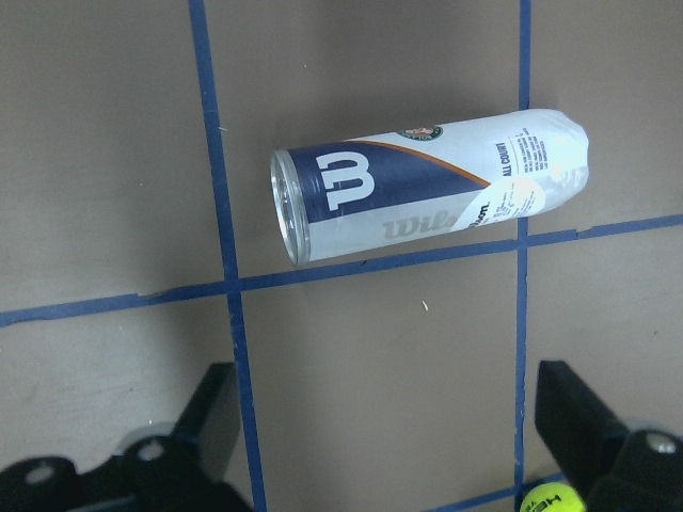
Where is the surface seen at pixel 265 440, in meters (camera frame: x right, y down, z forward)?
(-0.067, 0.146, 0.391)

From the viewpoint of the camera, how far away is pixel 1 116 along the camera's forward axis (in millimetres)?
300

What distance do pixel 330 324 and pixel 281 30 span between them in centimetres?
21.4

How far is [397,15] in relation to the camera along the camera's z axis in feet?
1.161

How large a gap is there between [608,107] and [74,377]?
1.518 ft

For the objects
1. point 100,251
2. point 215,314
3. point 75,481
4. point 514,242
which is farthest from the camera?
point 514,242

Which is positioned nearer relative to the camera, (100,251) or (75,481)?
(75,481)

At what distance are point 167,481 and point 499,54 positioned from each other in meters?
0.380

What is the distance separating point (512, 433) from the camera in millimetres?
459

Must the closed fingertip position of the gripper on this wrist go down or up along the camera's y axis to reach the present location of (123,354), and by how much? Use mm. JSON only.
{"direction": "down", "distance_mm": 31}

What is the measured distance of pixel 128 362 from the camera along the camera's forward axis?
0.350 metres

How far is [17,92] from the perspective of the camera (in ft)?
0.985

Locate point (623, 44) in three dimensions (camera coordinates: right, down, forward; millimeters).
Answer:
(225, -173, 409)

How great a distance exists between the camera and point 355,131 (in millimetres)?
362

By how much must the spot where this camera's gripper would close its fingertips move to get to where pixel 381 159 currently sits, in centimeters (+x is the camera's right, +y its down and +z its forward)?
(0.7, -9.6, 14.3)

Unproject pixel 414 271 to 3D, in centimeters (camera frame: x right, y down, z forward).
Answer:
(5.1, 1.4, 39.8)

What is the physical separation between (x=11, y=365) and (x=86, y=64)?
0.202 metres

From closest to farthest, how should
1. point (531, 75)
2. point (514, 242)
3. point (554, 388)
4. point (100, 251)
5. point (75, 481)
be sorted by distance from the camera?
1. point (75, 481)
2. point (554, 388)
3. point (100, 251)
4. point (531, 75)
5. point (514, 242)

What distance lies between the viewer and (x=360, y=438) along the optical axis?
41.5cm

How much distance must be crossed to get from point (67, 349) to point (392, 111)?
0.281m

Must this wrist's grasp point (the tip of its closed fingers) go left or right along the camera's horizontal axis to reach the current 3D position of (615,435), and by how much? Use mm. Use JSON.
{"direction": "right", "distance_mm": 45}

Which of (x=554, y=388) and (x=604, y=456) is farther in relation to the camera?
(x=554, y=388)

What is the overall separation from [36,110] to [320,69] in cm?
18.1

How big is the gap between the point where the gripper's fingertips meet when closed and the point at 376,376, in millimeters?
255

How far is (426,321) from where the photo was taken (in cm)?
41.0

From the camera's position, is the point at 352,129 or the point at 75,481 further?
the point at 352,129

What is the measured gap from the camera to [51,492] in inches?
3.48
